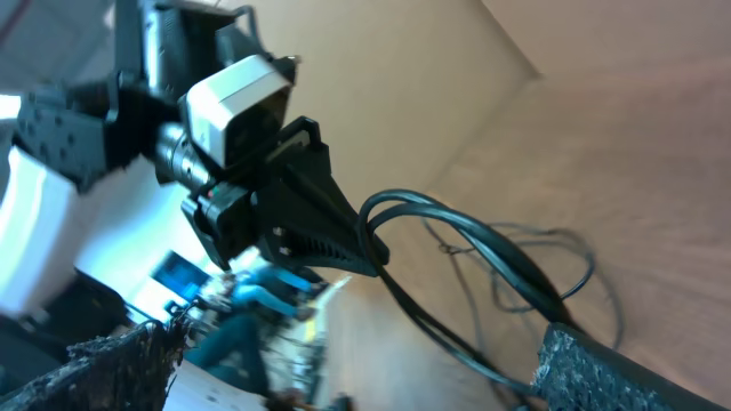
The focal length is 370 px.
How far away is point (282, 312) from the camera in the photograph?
3.514 m

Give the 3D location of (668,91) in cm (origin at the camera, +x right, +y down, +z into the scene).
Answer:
(43.4, -15.9, 52.1)

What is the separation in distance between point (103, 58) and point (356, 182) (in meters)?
3.139

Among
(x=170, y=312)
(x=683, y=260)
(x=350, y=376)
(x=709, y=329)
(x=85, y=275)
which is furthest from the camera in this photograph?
(x=170, y=312)

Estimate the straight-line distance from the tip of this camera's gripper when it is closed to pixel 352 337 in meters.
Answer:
0.721

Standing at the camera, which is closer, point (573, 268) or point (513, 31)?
point (573, 268)

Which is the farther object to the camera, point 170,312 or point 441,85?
point 170,312

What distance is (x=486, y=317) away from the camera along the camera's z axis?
1.668ft

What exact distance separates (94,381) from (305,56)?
3.011ft

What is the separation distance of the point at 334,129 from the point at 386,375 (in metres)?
0.586

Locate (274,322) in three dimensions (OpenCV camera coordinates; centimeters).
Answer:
(-87.9, 118.6, 369.2)

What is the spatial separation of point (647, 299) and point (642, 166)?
0.652ft

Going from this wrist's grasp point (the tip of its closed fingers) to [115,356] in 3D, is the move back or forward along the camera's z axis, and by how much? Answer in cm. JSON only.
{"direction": "back", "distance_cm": 2.3}

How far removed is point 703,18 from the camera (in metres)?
0.482

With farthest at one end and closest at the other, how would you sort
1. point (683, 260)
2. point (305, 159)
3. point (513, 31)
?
point (513, 31) > point (683, 260) > point (305, 159)

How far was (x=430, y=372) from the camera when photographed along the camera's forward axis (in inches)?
20.69

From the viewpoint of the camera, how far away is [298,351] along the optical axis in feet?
9.972

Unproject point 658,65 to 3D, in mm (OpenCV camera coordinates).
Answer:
(463, -217, 575)

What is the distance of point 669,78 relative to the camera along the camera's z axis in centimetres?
53.7

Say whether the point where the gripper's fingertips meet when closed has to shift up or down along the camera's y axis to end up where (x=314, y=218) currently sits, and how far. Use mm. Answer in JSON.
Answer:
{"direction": "up", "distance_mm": 27}

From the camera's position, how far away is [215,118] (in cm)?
15.6

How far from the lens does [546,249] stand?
0.504 meters

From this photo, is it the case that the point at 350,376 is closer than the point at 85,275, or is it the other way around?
the point at 85,275

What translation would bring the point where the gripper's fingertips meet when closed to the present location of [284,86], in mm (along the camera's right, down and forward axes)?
(-35, -88, 74)

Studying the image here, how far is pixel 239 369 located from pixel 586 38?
1.995 metres

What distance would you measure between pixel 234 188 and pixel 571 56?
79.7cm

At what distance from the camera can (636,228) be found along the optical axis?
0.416m
